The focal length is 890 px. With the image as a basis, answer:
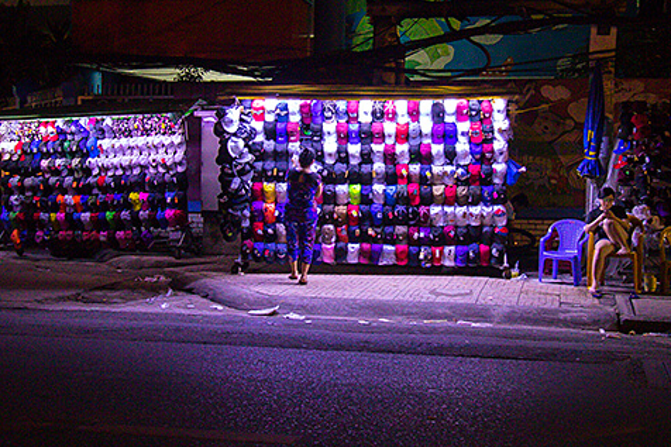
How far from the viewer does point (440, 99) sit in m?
13.0

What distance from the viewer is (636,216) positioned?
478 inches

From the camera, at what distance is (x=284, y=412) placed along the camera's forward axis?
6.11m

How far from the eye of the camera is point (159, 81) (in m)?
23.7

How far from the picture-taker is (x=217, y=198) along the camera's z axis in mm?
14850

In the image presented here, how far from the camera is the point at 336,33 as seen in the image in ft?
62.5

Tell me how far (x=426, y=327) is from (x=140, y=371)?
3.60 m

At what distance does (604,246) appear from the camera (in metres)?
11.5

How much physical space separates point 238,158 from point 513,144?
238 inches

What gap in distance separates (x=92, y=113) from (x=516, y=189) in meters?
7.96

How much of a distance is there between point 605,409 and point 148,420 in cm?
305

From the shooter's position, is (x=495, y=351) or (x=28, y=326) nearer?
(x=495, y=351)

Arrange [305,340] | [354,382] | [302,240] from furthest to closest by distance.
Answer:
[302,240] > [305,340] > [354,382]

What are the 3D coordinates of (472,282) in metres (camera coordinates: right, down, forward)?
(1.95, 0.83, 12.55)

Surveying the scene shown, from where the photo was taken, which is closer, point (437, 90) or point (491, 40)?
point (437, 90)

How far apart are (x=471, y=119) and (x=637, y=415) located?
7.53m

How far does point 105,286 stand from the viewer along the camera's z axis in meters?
12.7

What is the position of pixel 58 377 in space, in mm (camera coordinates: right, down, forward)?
(-2154, 1189, 7148)

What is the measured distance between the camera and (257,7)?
1921cm

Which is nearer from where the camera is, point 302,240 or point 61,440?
point 61,440

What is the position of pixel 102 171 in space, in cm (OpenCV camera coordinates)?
(-415, -94, 1603)

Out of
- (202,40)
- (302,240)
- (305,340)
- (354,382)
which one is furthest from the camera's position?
(202,40)

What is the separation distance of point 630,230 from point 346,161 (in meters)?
4.26
